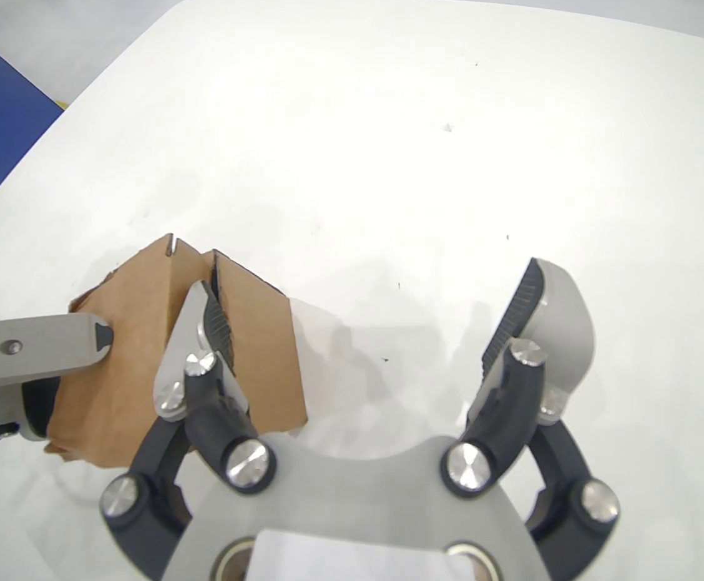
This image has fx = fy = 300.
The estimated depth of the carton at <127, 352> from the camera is 117 mm.
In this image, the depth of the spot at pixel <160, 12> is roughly 1954 mm.
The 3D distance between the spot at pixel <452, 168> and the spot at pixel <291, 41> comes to 267 mm.
